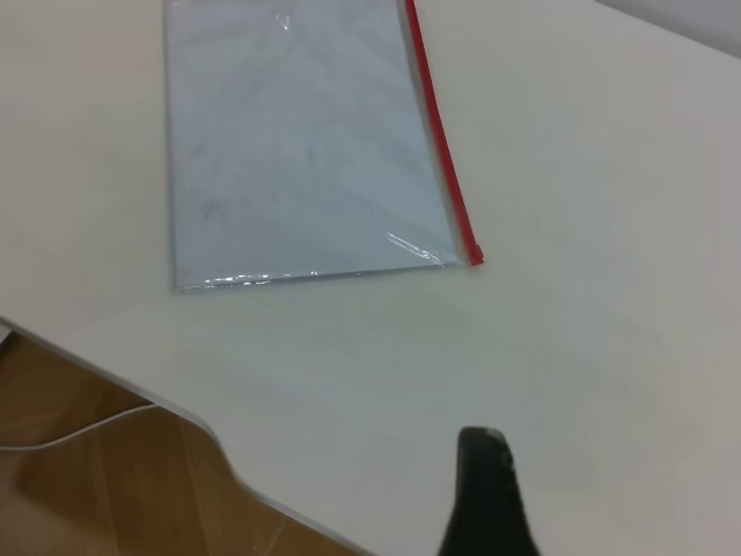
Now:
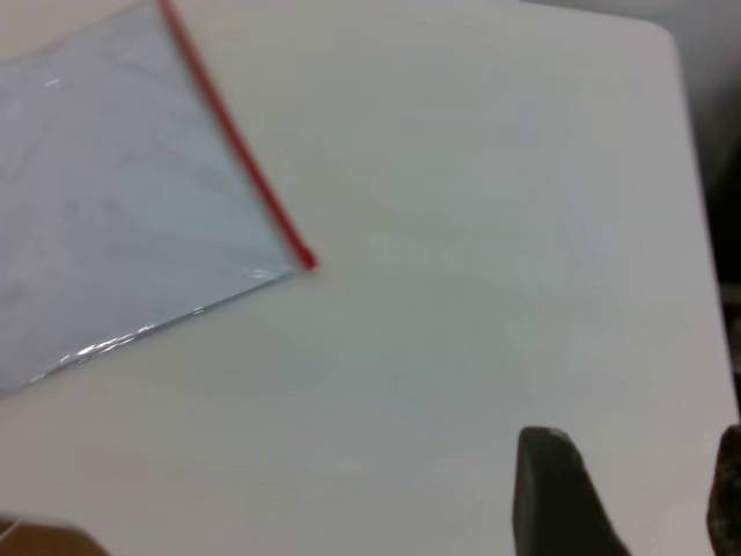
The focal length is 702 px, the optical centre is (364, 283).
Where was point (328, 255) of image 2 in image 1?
[495, 258]
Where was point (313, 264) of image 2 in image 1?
[478, 262]
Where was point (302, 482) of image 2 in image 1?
[415, 459]
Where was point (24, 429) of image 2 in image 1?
[188, 327]
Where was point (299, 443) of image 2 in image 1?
[421, 422]
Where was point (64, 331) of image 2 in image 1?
[243, 254]
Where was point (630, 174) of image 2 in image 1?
out of view
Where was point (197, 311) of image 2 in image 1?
[360, 272]
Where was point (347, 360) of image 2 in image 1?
[487, 362]
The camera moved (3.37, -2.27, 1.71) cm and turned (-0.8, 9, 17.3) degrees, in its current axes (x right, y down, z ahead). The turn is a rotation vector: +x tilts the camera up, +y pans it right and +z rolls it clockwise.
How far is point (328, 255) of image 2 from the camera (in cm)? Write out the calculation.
Match in image 1: (495, 258)
Lens distortion: small
With the camera's turn undone = (495, 258) rotated by (0.8, -9, -17.3) degrees = (370, 228)
Disparity in x = 370 - 328 = 42 px
Pixels from centre = 370 - 364 = 6 px
Depth = (focal length · move right - pixels from centre · move ahead) / disparity = (702 · 3.37 - 6 · 1.71) / 42 = (2365.74 - 10.26) / 42 = 2355.48 / 42 = 56.1 cm
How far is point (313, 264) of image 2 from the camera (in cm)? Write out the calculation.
Match in image 1: (478, 262)
Lens distortion: small
With the camera's turn undone = (478, 262) rotated by (0.8, -9, -17.3) degrees = (356, 236)
Disparity in x = 356 - 313 = 43 px
Pixels from centre = 356 - 364 = -8 px
Depth = (focal length · move right - pixels from centre · move ahead) / disparity = (702 · 3.37 - (-8) · 1.71) / 43 = (2365.74 - (-13.68)) / 43 = 2379.42 / 43 = 55.3 cm
